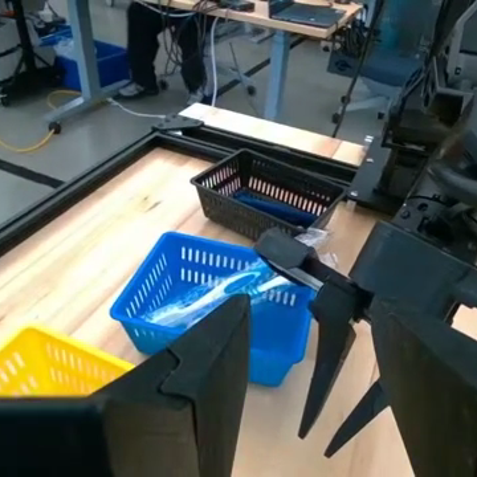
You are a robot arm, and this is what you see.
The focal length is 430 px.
If the blue tray @ (187, 260) were picked up and set down at the yellow tray @ (43, 365), which way would it have moved across the image: left or right?
=> Left.
Would the fingertips end up beyond the blue tray @ (187, 260) if the gripper moved forward exactly 400 millimeters? Answer yes or no.
=> Yes.
Image-space vertical direction of the yellow tray @ (43, 365) relative to the blue tray @ (187, 260): up or down?
=> Down.
Would the fingertips stop short of being level with the yellow tray @ (43, 365) if the gripper moved 100 millimeters the way it points? Answer yes or no.
=> Yes.
